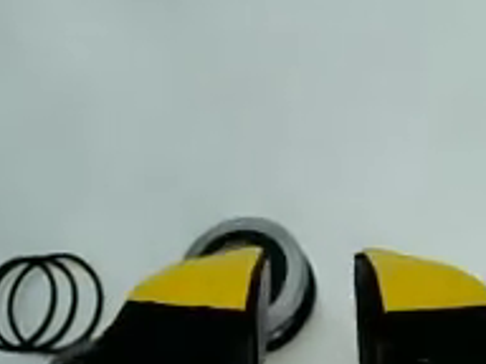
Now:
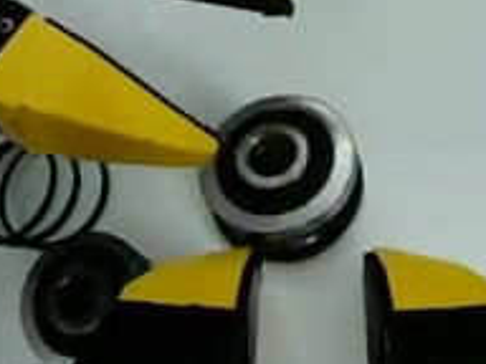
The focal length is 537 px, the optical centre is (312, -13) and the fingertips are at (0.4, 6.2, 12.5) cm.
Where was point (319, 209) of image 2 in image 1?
[280, 311]
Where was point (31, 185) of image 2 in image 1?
[36, 298]
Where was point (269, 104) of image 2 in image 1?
[240, 227]
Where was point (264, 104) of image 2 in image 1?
[233, 226]
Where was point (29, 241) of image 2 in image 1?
[37, 348]
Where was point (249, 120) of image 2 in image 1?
[221, 239]
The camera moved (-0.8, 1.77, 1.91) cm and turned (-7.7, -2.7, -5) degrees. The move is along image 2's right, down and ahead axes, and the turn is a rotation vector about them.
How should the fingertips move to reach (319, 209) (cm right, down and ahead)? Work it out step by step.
Match in image 1: (280, 311)
Lens distortion: too large to triangulate
Depth by eye: about 11.9 cm
Right of the camera: about 0.2 cm
Down from the camera: about 5.2 cm
Offset = (right, down, depth) - fingertips = (0.2, 5.2, 11.9) - (0.4, 6.2, 12.5) = (-0.2, -1.0, -0.6) cm
Between the fingers? yes
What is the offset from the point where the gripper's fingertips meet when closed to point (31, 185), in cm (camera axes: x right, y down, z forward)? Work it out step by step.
Match in image 1: (36, 298)
Lens distortion: too large to triangulate
Depth by eye: about 16.0 cm
Right of the camera: about -9.8 cm
Down from the camera: about 6.9 cm
Offset = (right, down, depth) - fingertips = (-9.8, 6.9, 16.0) - (0.4, 6.2, 12.5) = (-10.2, 0.7, 3.5) cm
Between the fingers? no
